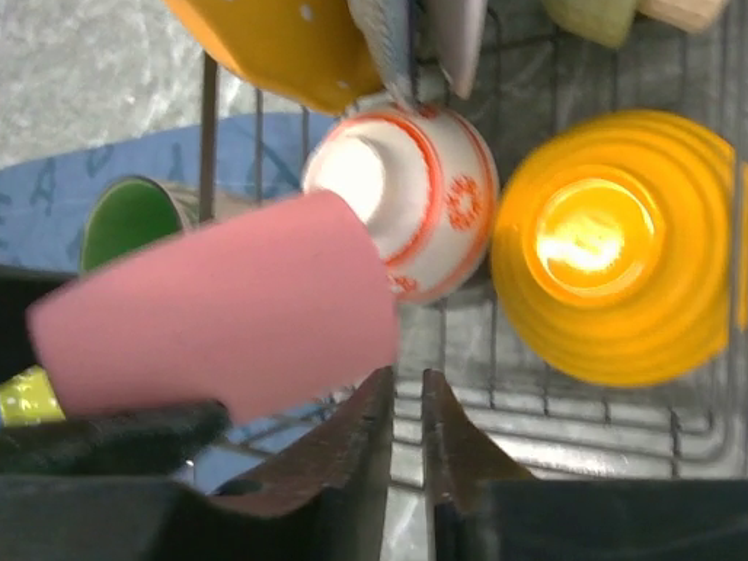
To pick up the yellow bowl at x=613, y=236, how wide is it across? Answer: Roughly 4.0 inches
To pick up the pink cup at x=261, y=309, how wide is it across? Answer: Roughly 2.5 inches
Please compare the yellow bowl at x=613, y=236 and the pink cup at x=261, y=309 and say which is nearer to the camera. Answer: The pink cup
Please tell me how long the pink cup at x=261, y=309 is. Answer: Roughly 4.1 inches
